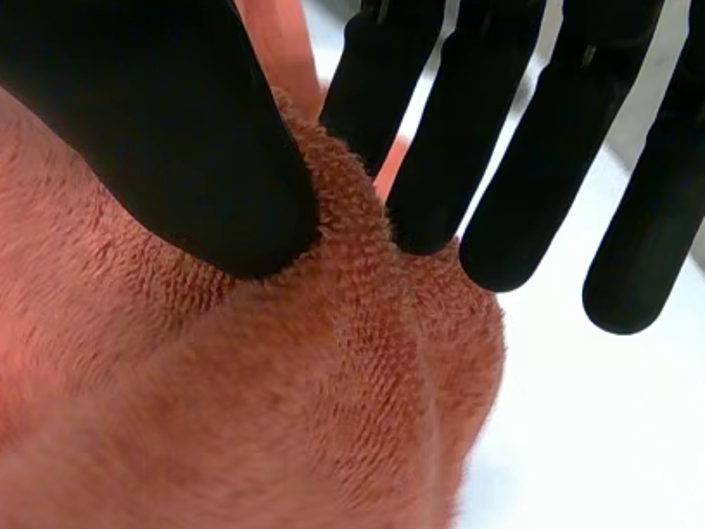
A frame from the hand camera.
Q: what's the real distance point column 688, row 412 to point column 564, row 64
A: about 17.2 inches
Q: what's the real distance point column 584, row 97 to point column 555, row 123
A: about 0.3 inches
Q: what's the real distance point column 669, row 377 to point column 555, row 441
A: about 6.7 inches
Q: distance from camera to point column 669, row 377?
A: about 19.6 inches
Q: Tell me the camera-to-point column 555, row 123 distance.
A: about 4.9 inches
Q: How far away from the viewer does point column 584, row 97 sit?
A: about 4.9 inches
